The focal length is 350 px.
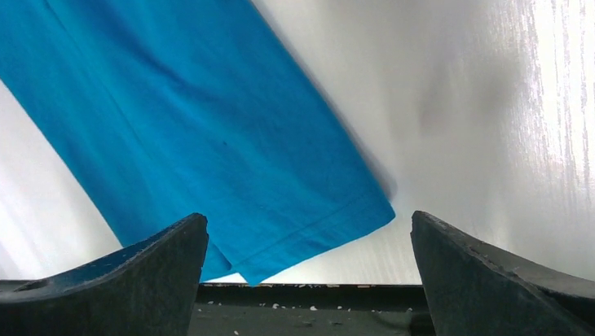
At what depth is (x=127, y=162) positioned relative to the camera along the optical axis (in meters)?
0.263

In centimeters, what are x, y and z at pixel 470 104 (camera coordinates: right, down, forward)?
(7.6, -2.8, 15.2)

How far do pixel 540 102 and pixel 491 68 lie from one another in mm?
24

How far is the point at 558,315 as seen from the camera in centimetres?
5.9

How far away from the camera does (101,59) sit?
0.224 metres

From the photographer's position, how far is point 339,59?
0.169 metres

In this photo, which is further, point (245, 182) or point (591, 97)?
point (245, 182)

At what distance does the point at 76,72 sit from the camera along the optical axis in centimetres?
24.7

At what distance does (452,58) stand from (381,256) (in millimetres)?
114

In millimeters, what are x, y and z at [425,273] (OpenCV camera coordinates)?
(49, 41, 131)

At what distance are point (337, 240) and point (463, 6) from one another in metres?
0.135

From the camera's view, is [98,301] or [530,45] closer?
[98,301]

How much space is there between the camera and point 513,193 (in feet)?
0.519

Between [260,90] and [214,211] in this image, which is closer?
[260,90]

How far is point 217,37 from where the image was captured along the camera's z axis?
191 millimetres

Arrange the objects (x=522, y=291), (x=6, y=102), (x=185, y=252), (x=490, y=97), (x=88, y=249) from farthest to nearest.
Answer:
(x=88, y=249) > (x=6, y=102) > (x=490, y=97) > (x=185, y=252) > (x=522, y=291)

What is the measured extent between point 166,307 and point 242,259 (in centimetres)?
13.3

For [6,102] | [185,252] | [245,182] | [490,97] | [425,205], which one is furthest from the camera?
[6,102]

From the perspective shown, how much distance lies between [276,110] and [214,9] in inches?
2.38

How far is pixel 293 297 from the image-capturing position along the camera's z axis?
0.814 feet

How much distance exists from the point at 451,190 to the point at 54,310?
0.530 feet

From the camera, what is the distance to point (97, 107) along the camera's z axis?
0.253 m

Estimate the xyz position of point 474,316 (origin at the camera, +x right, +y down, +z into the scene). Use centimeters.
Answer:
(4.7, 4.0, 9.0)
